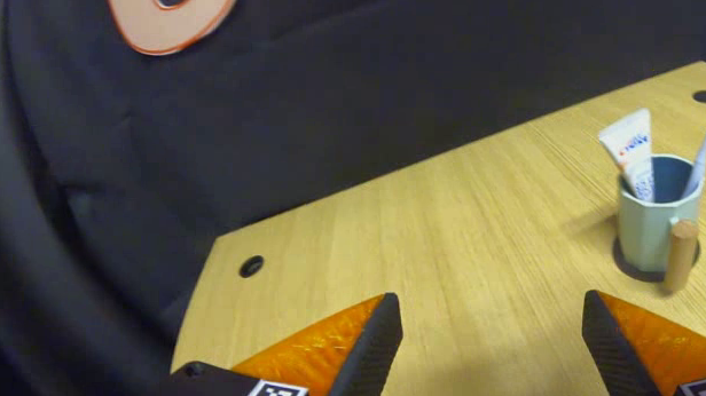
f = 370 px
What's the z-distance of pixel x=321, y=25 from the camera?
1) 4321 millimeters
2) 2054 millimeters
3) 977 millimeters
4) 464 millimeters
4
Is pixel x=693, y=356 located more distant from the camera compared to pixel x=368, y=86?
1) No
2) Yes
1
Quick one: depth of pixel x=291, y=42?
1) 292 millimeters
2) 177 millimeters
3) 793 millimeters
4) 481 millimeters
4
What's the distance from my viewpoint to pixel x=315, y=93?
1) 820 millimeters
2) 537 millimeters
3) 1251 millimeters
2
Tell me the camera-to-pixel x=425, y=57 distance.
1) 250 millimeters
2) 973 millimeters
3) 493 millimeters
3
